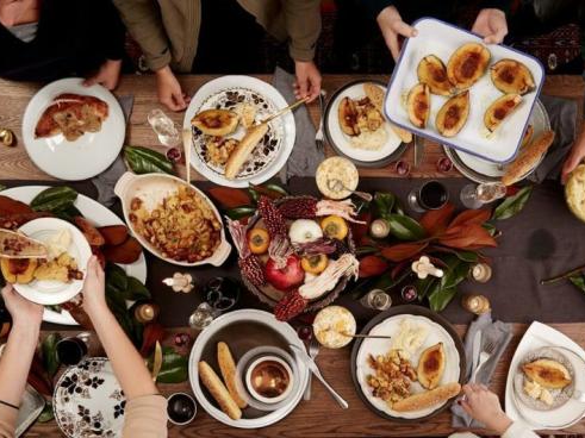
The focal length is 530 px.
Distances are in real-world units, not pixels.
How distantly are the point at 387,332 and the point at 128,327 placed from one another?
74 cm

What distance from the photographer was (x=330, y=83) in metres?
1.63

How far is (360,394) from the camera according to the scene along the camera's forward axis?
1.50m

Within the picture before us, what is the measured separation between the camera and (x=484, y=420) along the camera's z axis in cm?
145

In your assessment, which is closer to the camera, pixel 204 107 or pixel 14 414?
pixel 14 414

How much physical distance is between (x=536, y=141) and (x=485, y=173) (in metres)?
0.17

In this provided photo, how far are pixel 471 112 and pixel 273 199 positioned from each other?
0.60 m

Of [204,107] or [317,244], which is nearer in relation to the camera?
[317,244]

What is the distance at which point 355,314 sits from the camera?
1554 mm

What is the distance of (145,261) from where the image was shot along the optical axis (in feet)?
5.10

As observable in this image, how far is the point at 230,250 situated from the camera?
152cm

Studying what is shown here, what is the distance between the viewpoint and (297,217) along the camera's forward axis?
4.54 feet

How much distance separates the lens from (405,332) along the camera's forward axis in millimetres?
1501

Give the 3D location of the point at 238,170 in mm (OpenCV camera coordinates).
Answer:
(-155, -140, 1553)

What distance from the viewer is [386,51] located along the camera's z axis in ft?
7.64

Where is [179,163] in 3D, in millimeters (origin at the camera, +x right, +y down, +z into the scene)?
(-334, -164, 1587)

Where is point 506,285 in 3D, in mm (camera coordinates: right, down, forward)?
(644, 198, 1576)

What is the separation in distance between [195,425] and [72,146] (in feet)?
2.88

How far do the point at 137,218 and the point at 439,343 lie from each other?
90 cm

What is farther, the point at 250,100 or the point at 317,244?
the point at 250,100

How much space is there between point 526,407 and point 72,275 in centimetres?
132
